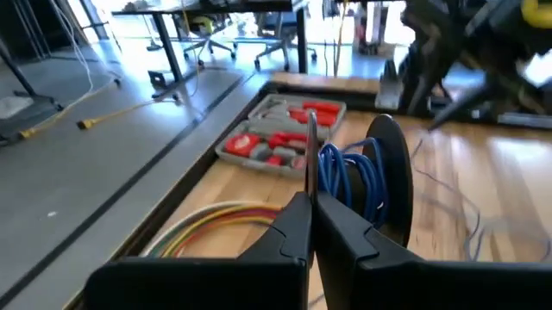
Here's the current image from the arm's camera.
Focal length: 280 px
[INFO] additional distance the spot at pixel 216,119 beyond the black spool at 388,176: 2.296 m
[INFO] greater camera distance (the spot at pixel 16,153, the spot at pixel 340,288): The spot at pixel 16,153
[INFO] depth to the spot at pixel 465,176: 0.478 m
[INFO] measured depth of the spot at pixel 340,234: 0.068 m
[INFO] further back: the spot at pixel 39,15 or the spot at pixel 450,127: The spot at pixel 39,15
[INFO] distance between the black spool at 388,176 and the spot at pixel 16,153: 3.072 m
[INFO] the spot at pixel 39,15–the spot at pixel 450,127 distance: 4.962 m
